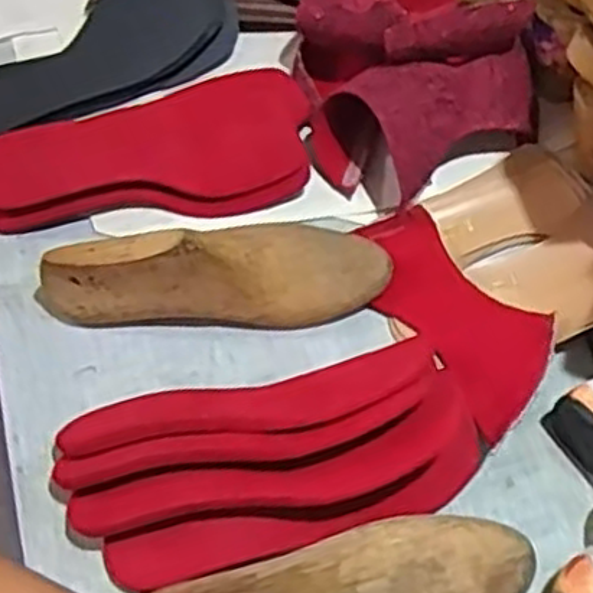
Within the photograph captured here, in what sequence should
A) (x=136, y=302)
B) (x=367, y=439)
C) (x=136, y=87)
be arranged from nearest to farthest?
(x=367, y=439), (x=136, y=302), (x=136, y=87)

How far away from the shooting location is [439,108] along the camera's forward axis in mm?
657

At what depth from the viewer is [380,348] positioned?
0.64 m

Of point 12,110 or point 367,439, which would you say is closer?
point 367,439

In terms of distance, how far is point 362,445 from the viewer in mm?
562

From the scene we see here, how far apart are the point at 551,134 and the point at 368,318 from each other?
0.22 metres

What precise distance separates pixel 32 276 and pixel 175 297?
0.408 feet

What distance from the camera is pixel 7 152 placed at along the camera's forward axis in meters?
0.68

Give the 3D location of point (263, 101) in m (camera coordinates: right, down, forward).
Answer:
(-0.025, -0.149, 0.692)

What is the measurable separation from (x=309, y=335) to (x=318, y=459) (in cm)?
11.2

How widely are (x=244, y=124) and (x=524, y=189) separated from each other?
22.2 cm

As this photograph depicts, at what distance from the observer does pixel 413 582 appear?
0.54 metres

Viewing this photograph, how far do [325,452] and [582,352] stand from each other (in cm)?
20.0

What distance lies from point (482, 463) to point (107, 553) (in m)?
0.24

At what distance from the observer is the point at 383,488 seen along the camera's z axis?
57.6cm

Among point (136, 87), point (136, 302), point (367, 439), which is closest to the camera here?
point (367, 439)

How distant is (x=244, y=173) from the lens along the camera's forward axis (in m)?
0.69

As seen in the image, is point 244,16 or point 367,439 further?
point 244,16

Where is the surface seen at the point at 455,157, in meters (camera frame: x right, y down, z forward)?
(0.125, -0.109, 0.717)

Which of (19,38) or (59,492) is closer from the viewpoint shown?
(59,492)

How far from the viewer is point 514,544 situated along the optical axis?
1.813 ft

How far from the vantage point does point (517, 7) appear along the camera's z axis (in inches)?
25.54

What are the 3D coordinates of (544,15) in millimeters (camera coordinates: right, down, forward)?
(185, -209, 667)
